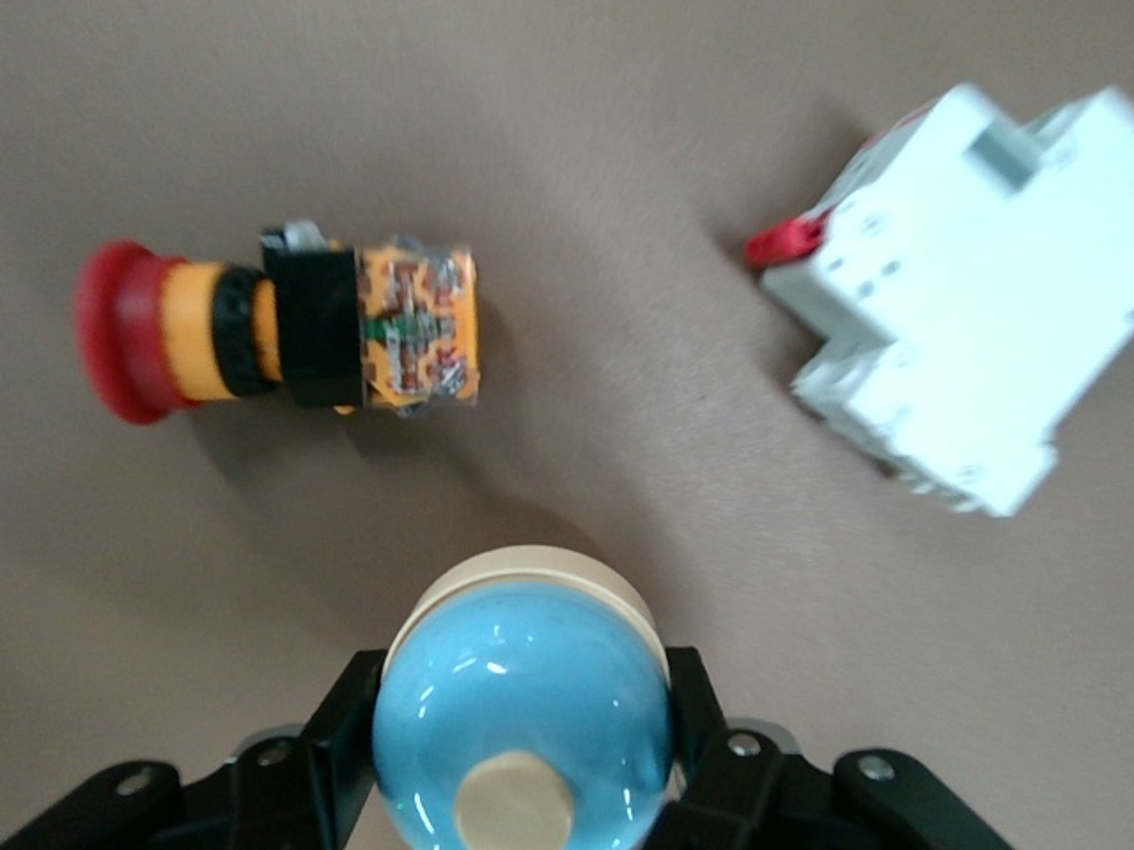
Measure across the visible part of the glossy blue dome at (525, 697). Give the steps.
Physical size: about 5.4 cm
Edge pixels: (378, 697), (668, 697)
Apparent size = 668 - 378 = 290 px
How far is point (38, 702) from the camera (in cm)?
17.7
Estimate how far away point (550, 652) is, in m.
0.119
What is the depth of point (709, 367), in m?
0.169
